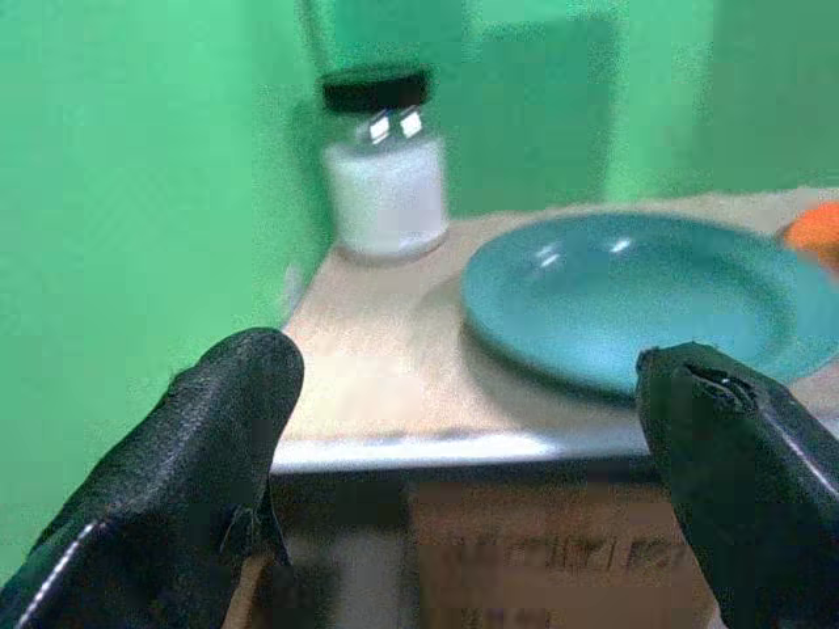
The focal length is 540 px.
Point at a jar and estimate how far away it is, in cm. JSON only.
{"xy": [383, 153], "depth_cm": 43.3}
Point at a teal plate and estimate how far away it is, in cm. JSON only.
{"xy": [574, 294], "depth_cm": 38.6}
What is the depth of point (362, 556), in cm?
90.5
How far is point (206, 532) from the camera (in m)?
0.067
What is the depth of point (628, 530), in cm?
50.1
